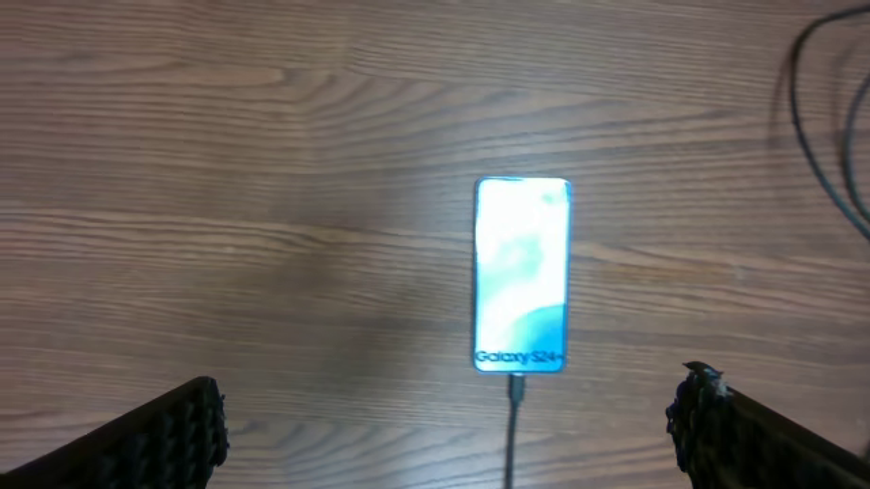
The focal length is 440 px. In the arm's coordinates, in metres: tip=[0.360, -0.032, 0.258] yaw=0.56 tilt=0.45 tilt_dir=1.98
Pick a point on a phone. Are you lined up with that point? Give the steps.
Phone: at (524, 204)
Spot straight below the gripper: (411, 281)
Error right in the image ≈ 0.090 m
Error up in the image ≈ 0.064 m
Image right, in the arm's axes = (cos(yaw), sin(yaw)) = (cos(0.56), sin(0.56)) = (0.847, 0.531)
Image up, in the arm's axes = (-sin(yaw), cos(yaw)) = (-0.531, 0.847)
Move = error right · image right + error up · image up = 0.090 · (0.847, 0.531) + 0.064 · (-0.531, 0.847) = (0.042, 0.102) m
New position = tip + move = (0.360, -0.032) + (0.042, 0.102) = (0.402, 0.070) m
Length of the move = √(0.042² + 0.102²) = 0.110 m
Lined up (within 0.02 m)? 0.110 ≥ 0.02, so no
